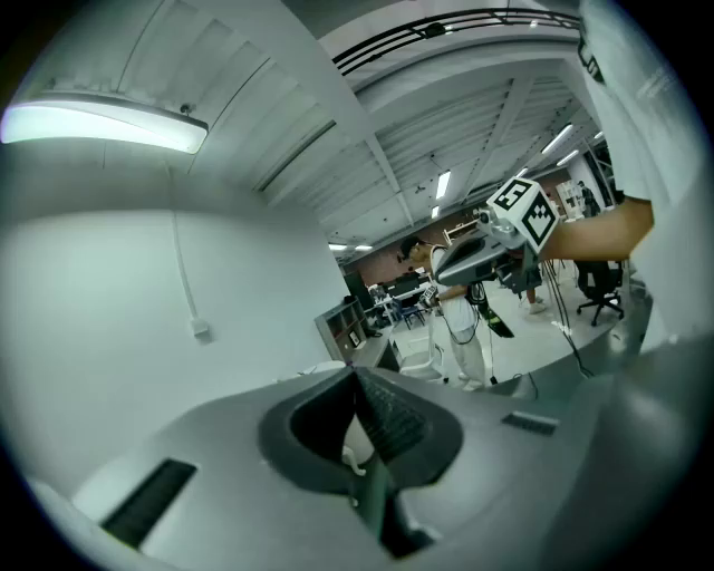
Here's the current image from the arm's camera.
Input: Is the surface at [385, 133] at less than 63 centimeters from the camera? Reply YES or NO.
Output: NO
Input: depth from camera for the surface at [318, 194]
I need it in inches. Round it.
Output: 88 inches
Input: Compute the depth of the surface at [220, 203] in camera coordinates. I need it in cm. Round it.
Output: 112 centimeters
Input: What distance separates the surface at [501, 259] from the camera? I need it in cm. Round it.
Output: 19 centimeters
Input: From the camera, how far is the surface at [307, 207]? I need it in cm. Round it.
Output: 236 centimeters
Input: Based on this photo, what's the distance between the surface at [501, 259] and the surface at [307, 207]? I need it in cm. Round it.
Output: 262 centimeters
